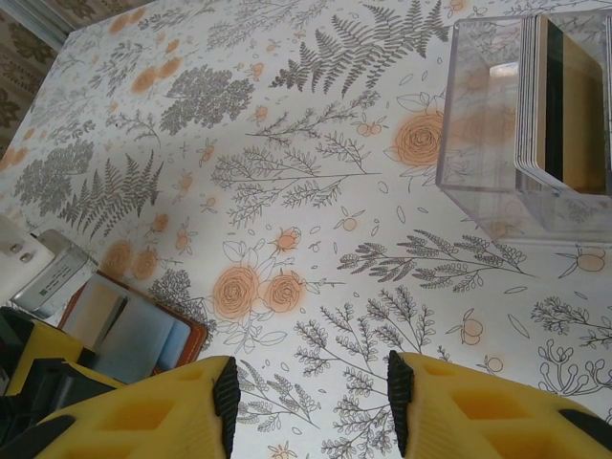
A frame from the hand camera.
(1) In the direction the fingers point, how far is the card holder @ (134,336) ahead of the jaws? I need it in cm. Reply in plain English.
Solution: Still 16 centimeters.
